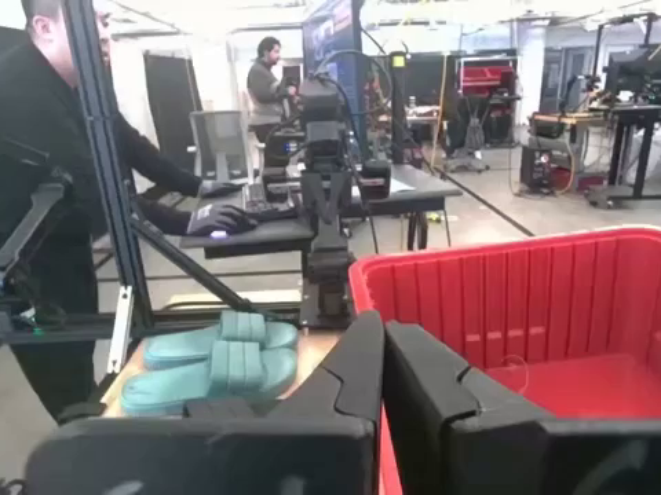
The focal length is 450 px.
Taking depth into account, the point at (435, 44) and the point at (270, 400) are five hundred fifty centimetres apart.
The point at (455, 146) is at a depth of five hundred seventy-five centimetres.
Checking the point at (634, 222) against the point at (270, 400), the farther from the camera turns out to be the point at (634, 222).
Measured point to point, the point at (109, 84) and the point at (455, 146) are five hundred fifty centimetres apart.
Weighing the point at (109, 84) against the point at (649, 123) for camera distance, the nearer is the point at (109, 84).
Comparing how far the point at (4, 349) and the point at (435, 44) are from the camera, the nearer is the point at (4, 349).
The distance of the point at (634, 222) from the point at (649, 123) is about one hundred four centimetres.
